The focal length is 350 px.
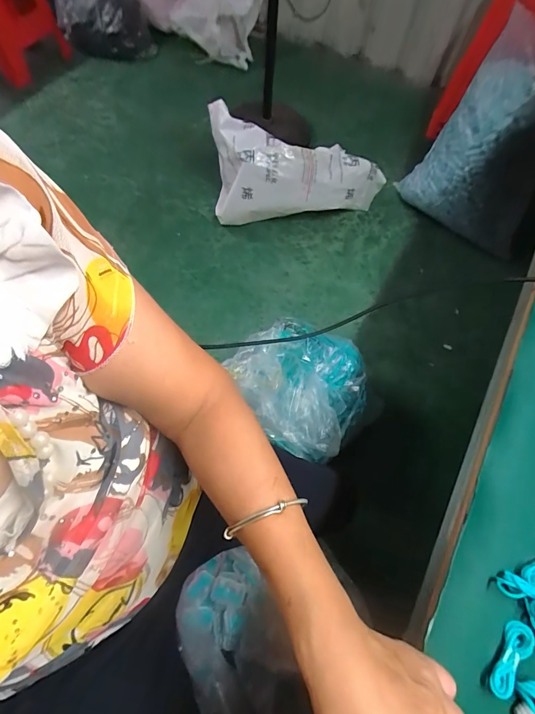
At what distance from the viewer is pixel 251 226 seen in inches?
59.57

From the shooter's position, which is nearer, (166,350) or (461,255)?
(166,350)

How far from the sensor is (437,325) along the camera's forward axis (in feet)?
3.695

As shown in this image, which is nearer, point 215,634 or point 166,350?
point 166,350

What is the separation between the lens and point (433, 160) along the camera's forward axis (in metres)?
1.284

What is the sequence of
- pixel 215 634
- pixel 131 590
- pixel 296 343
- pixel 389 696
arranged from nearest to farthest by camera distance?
1. pixel 389 696
2. pixel 131 590
3. pixel 215 634
4. pixel 296 343

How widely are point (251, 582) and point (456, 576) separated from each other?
43.4 centimetres

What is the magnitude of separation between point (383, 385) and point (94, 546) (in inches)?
44.62

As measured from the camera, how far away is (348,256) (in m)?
1.396

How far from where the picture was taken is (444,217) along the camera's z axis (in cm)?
135.3

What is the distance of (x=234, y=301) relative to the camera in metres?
1.337

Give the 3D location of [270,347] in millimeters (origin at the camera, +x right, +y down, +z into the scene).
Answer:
(7, -25, 922)

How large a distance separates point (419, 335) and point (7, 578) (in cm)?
118.4

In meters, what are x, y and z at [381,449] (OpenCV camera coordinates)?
(0.407, 0.332, 1.248)

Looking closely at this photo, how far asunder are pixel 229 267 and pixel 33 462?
1314 millimetres

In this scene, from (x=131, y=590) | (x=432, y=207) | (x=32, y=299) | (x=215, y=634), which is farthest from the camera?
(x=432, y=207)

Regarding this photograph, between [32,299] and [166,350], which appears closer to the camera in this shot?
[32,299]

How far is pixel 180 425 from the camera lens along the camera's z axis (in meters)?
0.289

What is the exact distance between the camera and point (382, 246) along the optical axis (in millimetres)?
1505

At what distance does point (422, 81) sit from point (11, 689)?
2320mm

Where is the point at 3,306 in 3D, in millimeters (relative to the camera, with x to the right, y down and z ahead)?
(-126, -24, 166)

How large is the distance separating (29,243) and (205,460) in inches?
7.48

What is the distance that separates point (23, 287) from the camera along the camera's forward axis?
170 mm
